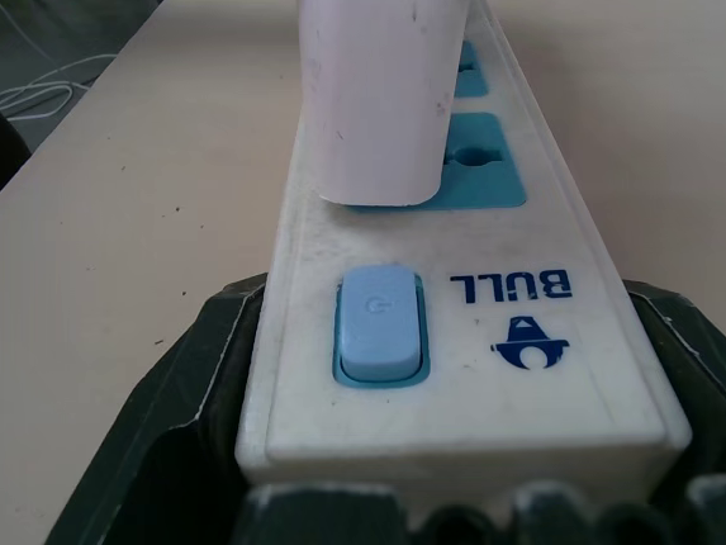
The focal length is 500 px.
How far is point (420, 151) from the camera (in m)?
0.082
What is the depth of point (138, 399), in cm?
6.1
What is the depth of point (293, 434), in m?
0.060
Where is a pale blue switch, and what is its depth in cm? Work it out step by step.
Location: (378, 323)
Opposite edges: (335, 325), (422, 325)
Apparent size = 422 - 335 = 87 px
Physical size ~ 1.2 cm
Depth = focal length * physical size / apparent size = 500 * 1.2 / 87 = 6.9 cm
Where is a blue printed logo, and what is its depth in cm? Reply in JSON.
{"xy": [521, 285], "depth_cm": 7.6}
